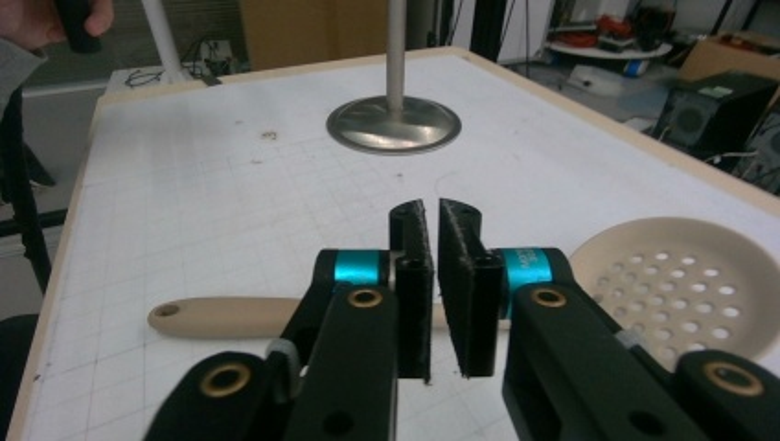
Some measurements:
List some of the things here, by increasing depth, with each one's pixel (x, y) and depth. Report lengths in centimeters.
beige slotted spoon: [685, 285]; 21.1 cm
metal stand: [394, 124]; 42.7 cm
black computer case: [712, 118]; 132.7 cm
cardboard box: [278, 33]; 178.3 cm
metal stand: [162, 30]; 192.4 cm
cardboard box: [712, 56]; 207.5 cm

